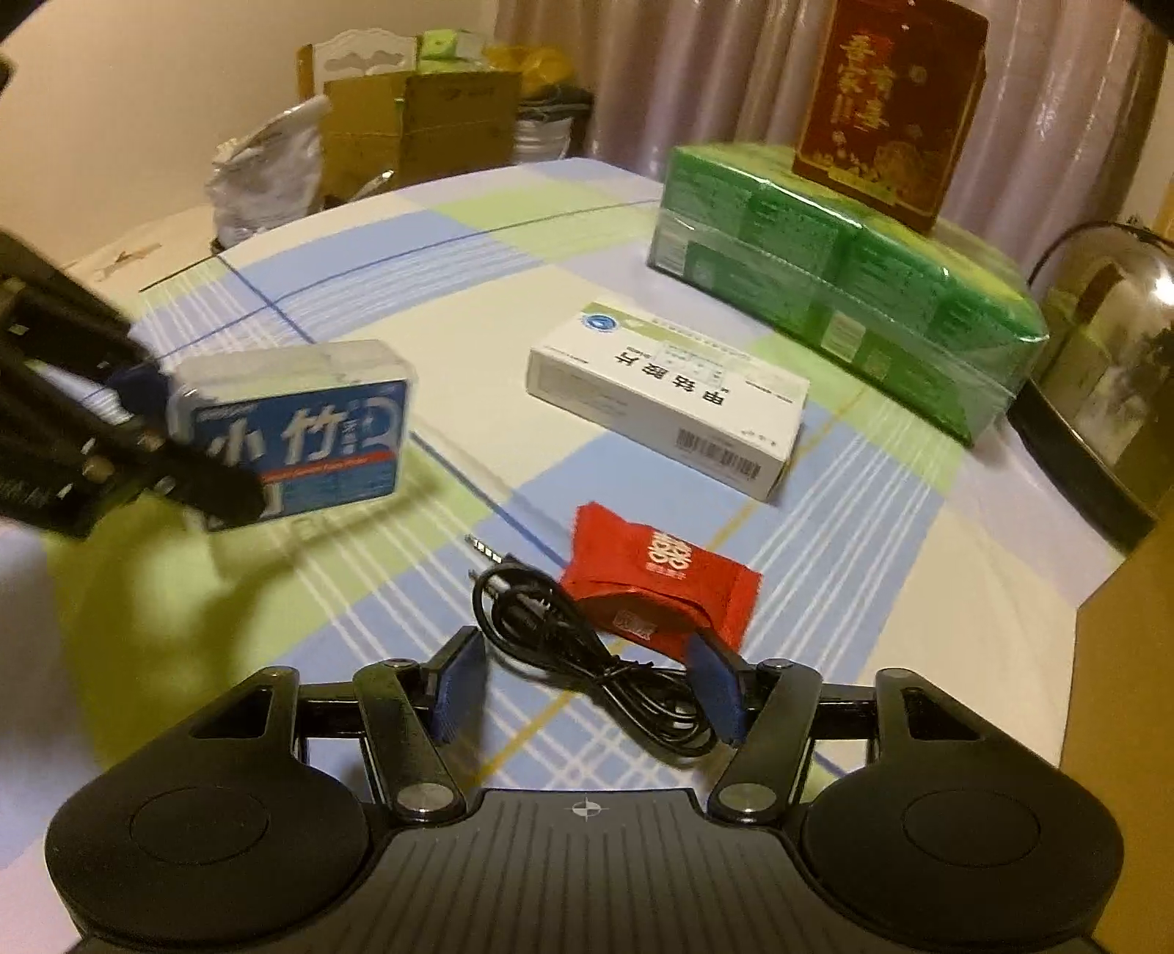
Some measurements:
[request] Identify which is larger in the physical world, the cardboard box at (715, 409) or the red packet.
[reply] cardboard box
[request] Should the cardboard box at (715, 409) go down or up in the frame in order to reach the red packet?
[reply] down
